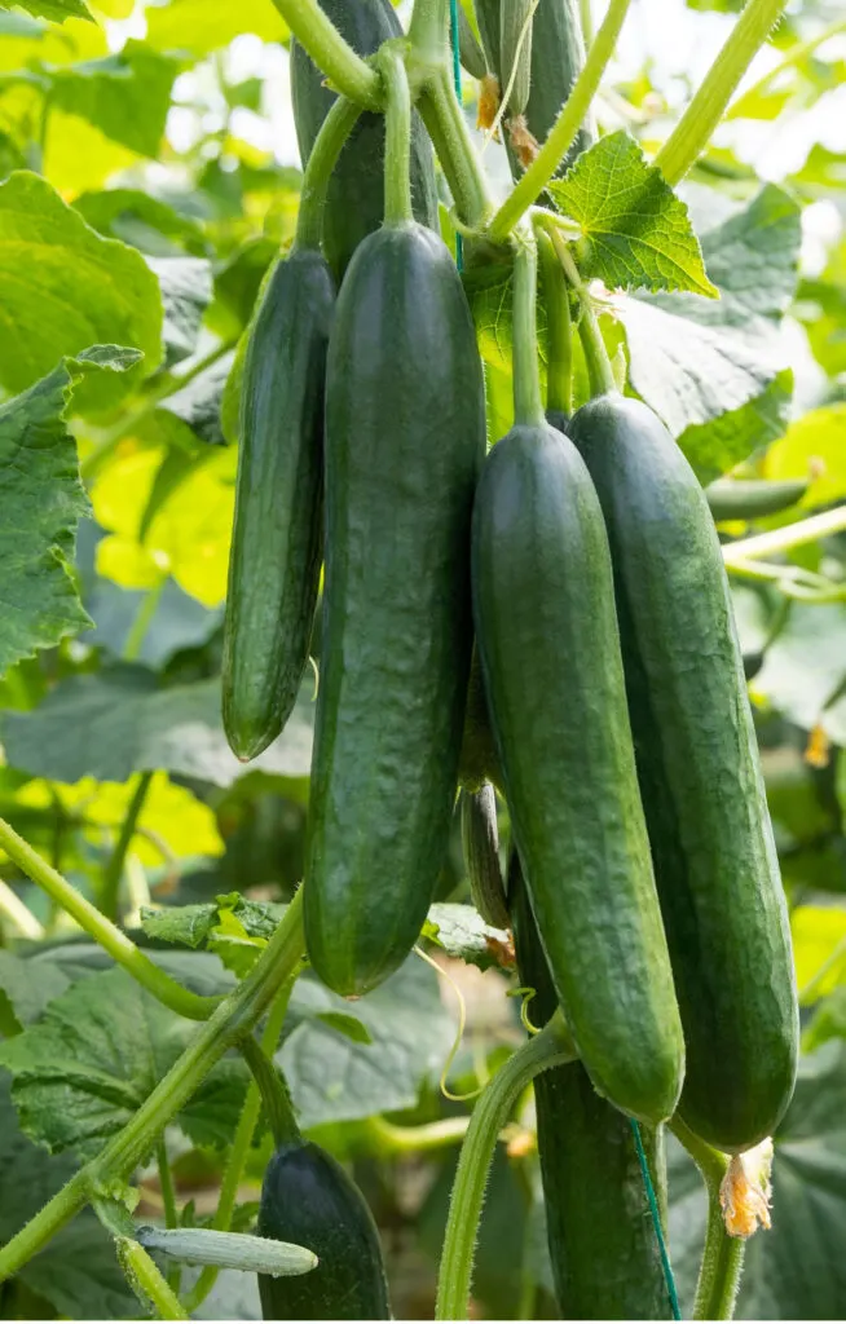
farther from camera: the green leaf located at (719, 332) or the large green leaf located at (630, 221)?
green leaf
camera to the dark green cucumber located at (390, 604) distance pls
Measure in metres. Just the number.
0.49
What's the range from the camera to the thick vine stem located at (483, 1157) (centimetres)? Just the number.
53
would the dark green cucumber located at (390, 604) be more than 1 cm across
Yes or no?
yes
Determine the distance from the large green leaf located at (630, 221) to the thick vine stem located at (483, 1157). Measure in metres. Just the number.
0.22
